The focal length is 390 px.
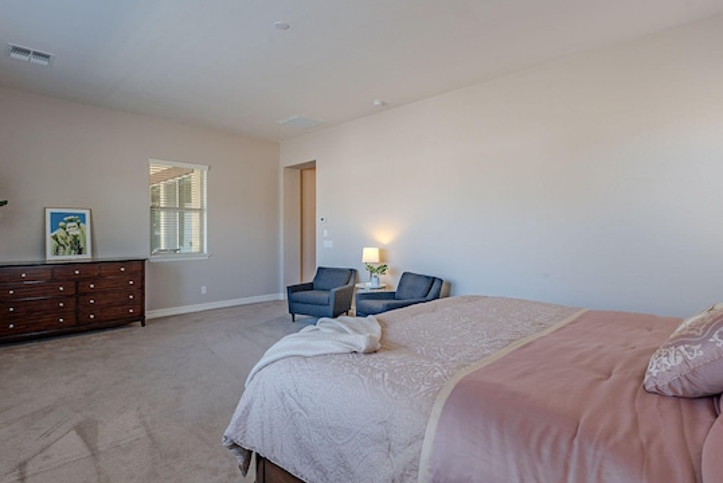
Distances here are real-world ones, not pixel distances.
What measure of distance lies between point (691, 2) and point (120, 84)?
5.32m

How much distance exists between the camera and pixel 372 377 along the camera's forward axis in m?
1.41

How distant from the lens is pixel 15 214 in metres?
4.49

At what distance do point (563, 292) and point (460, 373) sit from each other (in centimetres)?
297

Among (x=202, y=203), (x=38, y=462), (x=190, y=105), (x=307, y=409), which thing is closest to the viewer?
(x=307, y=409)

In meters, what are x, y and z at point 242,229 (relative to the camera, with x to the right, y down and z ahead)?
(-2.06, -0.21, 6.66)

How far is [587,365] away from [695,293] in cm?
247

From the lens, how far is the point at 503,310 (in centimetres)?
274

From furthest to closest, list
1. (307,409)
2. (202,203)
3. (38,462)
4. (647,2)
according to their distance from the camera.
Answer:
1. (202,203)
2. (647,2)
3. (38,462)
4. (307,409)

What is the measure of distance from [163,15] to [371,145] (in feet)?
10.5

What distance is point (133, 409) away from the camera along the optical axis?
2730 millimetres

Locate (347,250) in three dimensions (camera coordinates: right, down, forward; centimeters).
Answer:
(-23, 14, 605)

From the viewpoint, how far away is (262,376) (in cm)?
167

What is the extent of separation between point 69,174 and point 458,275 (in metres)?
5.07

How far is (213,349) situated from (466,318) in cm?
290

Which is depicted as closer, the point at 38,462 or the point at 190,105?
the point at 38,462

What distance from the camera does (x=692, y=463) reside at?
926 millimetres

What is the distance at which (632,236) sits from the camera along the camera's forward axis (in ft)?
11.5

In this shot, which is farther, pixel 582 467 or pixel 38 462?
pixel 38 462

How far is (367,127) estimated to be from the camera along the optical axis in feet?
18.7

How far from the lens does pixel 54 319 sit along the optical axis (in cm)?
434

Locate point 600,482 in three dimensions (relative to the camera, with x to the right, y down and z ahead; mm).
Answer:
(564, 570, 953)

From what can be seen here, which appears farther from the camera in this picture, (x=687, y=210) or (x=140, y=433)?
(x=687, y=210)
